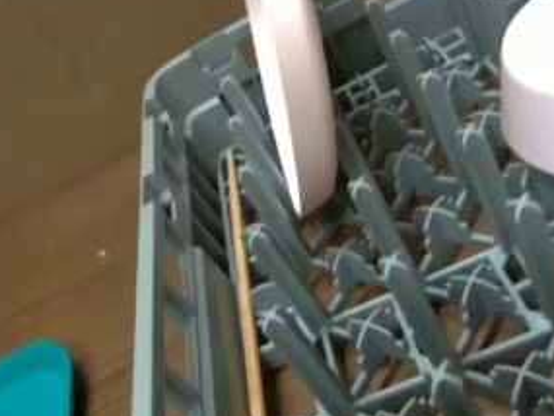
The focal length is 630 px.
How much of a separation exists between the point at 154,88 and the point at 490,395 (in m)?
0.30

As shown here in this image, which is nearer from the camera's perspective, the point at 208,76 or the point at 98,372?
the point at 98,372

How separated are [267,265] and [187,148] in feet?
0.58

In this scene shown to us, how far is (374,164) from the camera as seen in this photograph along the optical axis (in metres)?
0.42

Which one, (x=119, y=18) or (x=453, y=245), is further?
(x=119, y=18)

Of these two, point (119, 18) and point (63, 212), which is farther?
point (63, 212)

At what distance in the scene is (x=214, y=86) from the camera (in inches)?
18.83

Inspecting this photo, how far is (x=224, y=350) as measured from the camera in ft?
1.11

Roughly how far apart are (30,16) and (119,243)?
0.706ft

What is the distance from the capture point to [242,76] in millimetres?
474

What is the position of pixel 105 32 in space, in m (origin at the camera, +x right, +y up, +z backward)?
(-0.154, 0.158, -0.553)

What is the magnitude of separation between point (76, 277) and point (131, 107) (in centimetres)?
17.9

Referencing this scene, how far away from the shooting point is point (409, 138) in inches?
16.48

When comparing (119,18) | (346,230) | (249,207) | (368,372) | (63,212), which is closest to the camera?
(368,372)

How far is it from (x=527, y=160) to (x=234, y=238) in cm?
19.0

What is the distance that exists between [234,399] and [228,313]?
5.7 centimetres

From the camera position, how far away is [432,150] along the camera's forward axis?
0.41 metres

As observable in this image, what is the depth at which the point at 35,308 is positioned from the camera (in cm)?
52.0

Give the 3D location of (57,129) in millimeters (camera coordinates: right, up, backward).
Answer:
(-218, 78, -607)

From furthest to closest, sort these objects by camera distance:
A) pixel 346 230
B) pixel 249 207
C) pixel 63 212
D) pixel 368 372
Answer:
1. pixel 63 212
2. pixel 249 207
3. pixel 346 230
4. pixel 368 372

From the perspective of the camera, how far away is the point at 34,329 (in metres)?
0.50

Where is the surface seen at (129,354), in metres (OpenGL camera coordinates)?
(-0.101, -0.100, -0.425)

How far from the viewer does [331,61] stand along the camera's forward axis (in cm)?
47.8
